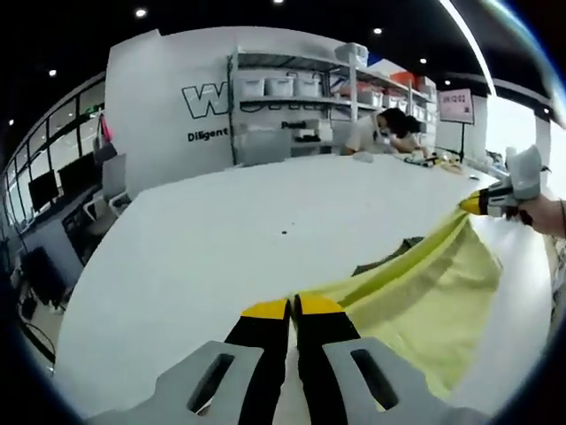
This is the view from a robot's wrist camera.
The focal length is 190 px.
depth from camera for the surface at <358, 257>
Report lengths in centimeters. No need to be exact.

27 centimeters

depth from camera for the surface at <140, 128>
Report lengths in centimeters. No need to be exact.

161 centimeters

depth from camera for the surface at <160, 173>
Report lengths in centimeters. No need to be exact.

197 centimeters

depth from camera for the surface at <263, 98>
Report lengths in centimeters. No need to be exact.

167 centimeters

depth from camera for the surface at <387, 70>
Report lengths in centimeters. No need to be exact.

281 centimeters

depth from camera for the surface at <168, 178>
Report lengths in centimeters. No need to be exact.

205 centimeters

